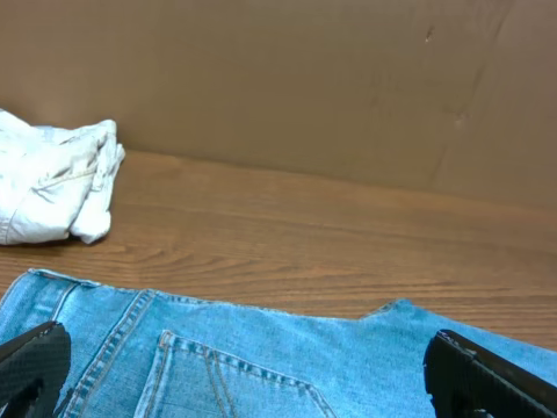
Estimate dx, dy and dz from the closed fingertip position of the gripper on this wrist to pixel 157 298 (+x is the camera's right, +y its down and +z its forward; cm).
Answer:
(-9.6, 4.3, 21.9)

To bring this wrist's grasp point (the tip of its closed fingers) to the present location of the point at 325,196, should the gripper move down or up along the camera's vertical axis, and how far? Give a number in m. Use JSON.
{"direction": "up", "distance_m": 0.052}

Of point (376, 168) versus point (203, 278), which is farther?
point (376, 168)

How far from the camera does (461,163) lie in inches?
25.75

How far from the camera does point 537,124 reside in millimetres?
629

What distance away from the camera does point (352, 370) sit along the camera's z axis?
0.29 metres

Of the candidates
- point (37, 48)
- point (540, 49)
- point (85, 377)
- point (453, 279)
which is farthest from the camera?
point (540, 49)

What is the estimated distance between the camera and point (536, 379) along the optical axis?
7.2 cm

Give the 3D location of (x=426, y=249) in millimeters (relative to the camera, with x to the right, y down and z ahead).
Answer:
(190, 52, 500)

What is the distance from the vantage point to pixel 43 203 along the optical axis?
1.135 ft

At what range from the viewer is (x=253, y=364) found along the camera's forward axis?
0.899ft

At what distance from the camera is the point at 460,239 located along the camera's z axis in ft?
1.78

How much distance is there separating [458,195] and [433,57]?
253 millimetres

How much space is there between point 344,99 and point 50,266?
451 millimetres

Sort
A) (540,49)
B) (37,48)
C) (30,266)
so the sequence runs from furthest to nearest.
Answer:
(540,49)
(37,48)
(30,266)

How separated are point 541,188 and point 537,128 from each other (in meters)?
0.12

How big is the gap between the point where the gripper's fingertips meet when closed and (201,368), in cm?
19.0

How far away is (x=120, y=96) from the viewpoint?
0.55m

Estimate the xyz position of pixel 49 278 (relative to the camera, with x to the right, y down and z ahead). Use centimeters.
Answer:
(-20.0, 6.0, 31.4)

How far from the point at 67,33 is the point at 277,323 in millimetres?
479

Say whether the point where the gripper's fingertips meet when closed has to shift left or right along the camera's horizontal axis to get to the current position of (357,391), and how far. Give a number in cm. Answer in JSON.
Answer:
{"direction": "right", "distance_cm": 6.6}

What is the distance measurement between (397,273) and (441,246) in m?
0.11

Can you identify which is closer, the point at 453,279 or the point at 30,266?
the point at 30,266

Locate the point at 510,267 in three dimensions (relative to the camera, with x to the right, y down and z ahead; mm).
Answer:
(296, 75, 501)

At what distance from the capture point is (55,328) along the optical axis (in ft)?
0.28

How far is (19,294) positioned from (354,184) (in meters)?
0.50

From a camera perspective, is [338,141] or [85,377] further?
[338,141]
